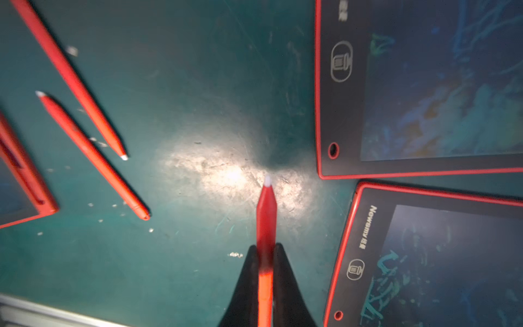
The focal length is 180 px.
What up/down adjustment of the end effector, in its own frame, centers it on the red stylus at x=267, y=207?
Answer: 2.8 centimeters up
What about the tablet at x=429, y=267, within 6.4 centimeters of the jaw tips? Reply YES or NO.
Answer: NO
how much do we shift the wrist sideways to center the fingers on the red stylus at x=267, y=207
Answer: 0.2 centimeters to the right
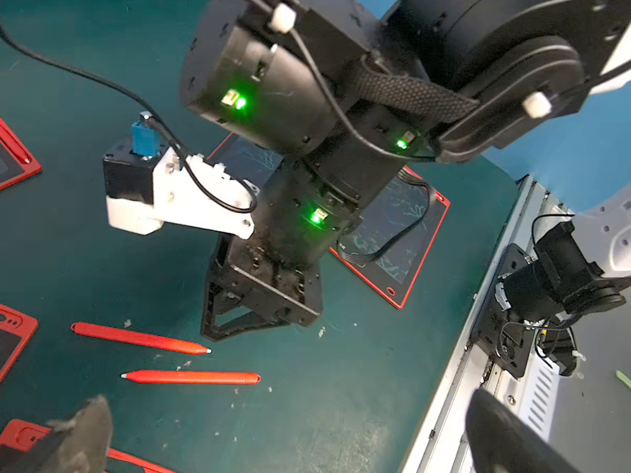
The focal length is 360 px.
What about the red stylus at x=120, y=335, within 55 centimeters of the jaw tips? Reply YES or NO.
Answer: YES
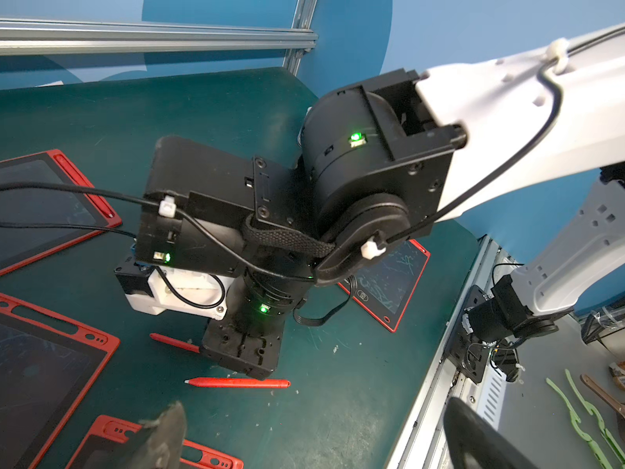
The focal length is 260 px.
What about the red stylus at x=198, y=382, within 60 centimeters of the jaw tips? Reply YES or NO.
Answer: YES
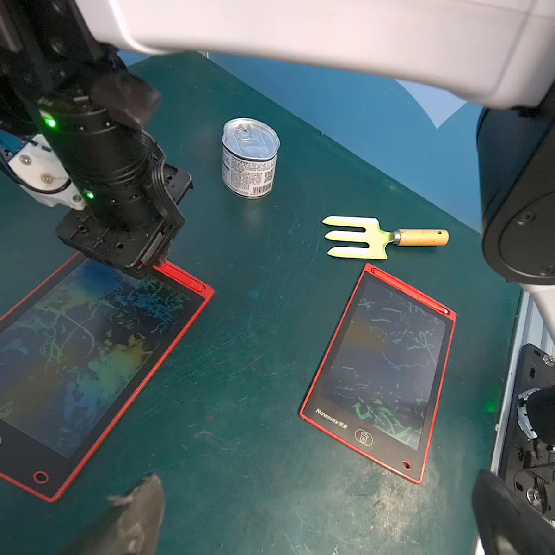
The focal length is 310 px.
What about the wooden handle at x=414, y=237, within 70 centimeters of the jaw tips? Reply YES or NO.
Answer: YES
